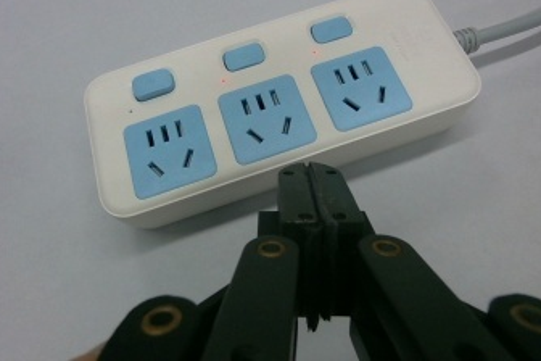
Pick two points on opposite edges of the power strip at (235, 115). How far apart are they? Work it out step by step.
True size: about 16.3 cm
Edges: (95, 162), (456, 42)
Apparent size = sqrt((456 - 95)^2 + (162 - 42)^2) = 380 px
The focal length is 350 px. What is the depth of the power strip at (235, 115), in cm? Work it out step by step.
Depth = focal length * true size / apparent size = 350 * 16.3 / 380 = 15.0 cm
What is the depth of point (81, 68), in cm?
19.7
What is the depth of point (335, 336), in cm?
14.3
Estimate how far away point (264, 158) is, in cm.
14.0
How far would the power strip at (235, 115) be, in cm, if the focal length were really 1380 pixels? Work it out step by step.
Depth = focal length * true size / apparent size = 1380 * 16.3 / 380 = 59.2 cm
